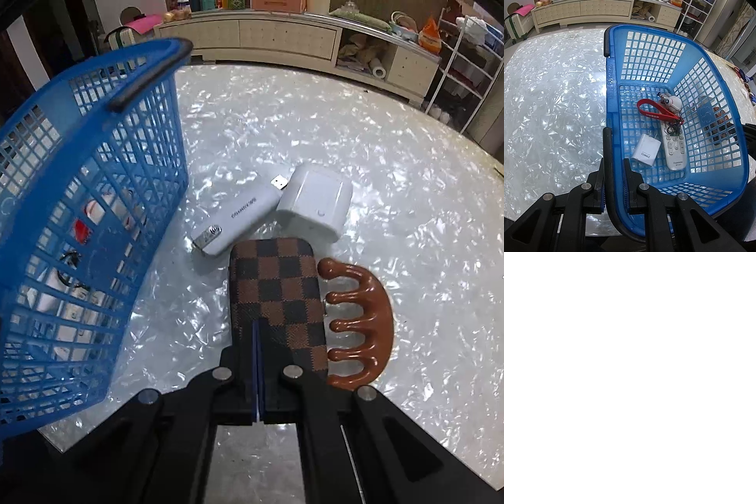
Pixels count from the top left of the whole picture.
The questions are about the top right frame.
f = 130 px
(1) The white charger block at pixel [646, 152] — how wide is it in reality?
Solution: Somewhere near 3.9 centimetres.
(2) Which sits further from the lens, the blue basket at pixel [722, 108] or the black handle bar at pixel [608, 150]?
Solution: I'd go with the blue basket.
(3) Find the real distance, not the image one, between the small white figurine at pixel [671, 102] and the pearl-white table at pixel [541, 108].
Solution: Roughly 26.5 centimetres in a straight line.
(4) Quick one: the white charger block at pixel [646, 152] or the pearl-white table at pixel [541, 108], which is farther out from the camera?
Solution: The pearl-white table is the more distant one.
